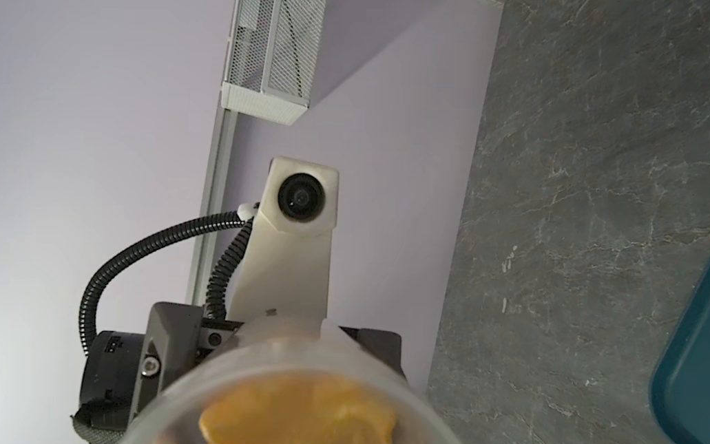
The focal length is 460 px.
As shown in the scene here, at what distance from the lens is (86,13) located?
64.3cm

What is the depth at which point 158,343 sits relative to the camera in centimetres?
16.4

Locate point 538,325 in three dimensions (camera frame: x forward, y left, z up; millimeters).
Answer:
(510, -204, -108)

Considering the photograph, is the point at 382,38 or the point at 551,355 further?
the point at 382,38

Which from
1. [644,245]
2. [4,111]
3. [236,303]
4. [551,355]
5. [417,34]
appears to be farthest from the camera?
[417,34]

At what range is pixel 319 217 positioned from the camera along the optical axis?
0.643 ft

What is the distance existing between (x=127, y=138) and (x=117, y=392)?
0.487m

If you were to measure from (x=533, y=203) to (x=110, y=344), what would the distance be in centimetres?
47.6

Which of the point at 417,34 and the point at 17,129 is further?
the point at 417,34

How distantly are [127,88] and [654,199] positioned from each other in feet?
2.105

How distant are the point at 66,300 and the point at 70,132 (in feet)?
0.709

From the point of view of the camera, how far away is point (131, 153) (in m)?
0.656

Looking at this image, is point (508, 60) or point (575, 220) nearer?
point (575, 220)

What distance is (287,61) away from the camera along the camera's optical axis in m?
0.566

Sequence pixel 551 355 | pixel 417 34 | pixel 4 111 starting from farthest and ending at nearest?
pixel 417 34 > pixel 4 111 > pixel 551 355

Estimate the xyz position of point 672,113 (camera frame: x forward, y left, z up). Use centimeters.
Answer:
(40.6, -26.8, 8.3)

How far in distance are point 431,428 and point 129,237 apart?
0.674 m

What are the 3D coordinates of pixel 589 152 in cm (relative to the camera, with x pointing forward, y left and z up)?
(49.1, -24.2, 6.5)

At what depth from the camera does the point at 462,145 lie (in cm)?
75.3

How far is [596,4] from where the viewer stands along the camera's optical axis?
529mm

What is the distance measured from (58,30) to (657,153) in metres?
0.716

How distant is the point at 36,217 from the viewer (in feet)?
2.058

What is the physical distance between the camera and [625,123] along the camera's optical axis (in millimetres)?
453
